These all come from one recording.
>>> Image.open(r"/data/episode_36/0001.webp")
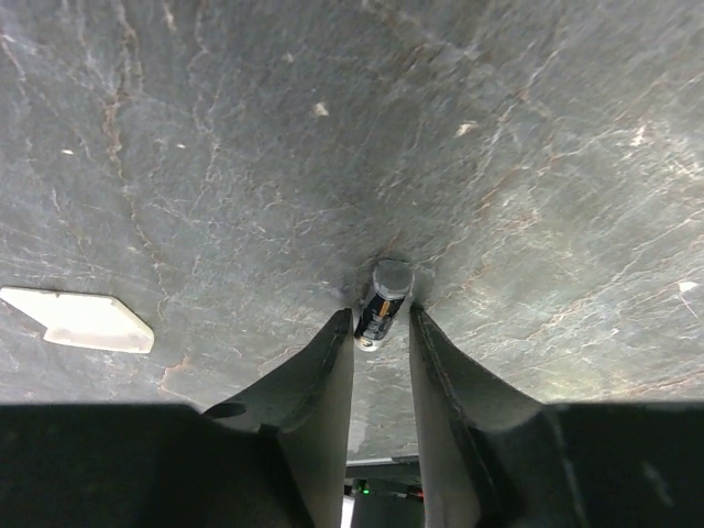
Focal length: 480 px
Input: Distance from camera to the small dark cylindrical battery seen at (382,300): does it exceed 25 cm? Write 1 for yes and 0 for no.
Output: 0
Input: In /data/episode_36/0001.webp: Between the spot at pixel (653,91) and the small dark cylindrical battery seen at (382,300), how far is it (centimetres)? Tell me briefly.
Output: 7.9 cm or so.
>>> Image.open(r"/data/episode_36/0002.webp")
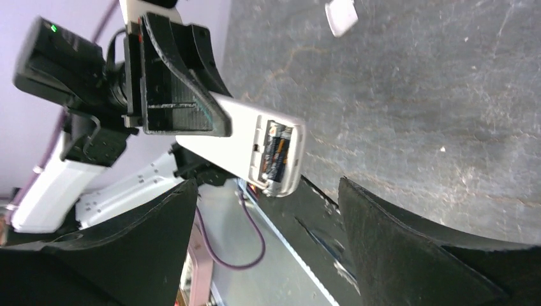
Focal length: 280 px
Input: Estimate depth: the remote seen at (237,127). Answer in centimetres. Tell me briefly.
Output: Looks like 19.9 cm.
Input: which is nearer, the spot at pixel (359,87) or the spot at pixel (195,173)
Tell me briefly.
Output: The spot at pixel (359,87), it seems.
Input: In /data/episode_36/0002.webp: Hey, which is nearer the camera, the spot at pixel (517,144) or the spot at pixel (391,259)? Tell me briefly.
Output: The spot at pixel (391,259), I think.
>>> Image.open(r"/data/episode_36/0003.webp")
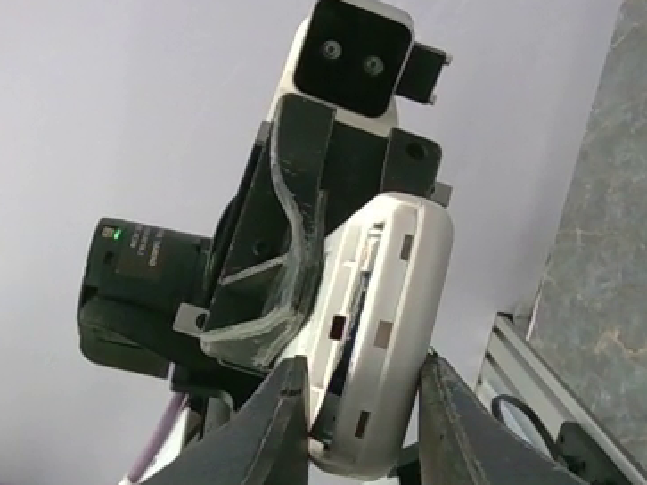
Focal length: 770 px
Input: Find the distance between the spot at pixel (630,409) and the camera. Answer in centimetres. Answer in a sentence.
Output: It's about 51.3 cm away.
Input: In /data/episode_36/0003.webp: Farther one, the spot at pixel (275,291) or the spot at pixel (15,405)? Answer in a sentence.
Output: It would be the spot at pixel (15,405).
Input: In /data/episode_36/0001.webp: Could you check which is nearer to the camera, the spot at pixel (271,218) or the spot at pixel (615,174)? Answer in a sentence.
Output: The nearer one is the spot at pixel (615,174).
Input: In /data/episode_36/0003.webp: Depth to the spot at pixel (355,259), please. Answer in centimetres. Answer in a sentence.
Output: I'd say 15.3 cm.
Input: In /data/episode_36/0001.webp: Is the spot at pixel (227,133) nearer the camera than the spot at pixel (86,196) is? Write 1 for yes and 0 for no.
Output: 1
